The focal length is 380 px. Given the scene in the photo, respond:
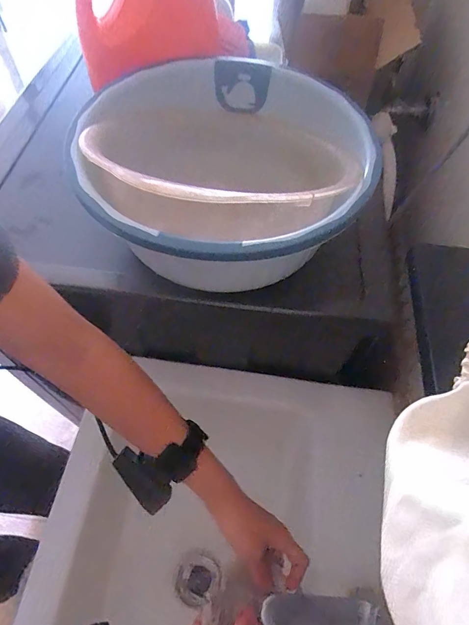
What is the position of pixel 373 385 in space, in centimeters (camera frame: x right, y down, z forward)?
(20.4, 10.7, 56.5)

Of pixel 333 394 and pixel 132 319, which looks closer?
pixel 132 319

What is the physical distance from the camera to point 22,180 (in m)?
0.536

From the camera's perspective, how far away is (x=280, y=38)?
671 mm

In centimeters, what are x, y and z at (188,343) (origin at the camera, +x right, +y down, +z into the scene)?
(-6.5, 4.3, 53.8)

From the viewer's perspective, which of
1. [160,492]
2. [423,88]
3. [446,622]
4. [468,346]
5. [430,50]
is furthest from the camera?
[423,88]

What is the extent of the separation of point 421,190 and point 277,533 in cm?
46.6

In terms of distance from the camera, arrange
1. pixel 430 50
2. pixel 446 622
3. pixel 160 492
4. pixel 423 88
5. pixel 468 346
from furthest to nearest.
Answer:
pixel 423 88
pixel 430 50
pixel 160 492
pixel 468 346
pixel 446 622

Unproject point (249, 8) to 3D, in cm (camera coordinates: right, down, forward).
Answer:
(3.1, -62.9, 79.2)

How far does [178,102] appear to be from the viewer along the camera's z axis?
1.622 feet

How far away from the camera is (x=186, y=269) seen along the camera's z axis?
427mm

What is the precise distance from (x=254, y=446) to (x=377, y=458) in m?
0.166

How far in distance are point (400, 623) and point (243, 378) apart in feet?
1.401

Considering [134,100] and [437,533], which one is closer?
[437,533]

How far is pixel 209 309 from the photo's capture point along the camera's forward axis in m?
0.475

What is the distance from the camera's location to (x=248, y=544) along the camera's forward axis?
399 mm

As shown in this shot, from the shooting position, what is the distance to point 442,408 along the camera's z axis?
0.219 m

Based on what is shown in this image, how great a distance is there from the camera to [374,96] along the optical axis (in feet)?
1.993

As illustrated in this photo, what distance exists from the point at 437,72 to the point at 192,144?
330 mm

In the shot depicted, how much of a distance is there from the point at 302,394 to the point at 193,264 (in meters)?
0.270

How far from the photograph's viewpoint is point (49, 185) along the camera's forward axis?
0.521 metres

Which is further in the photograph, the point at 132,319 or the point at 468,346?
the point at 132,319
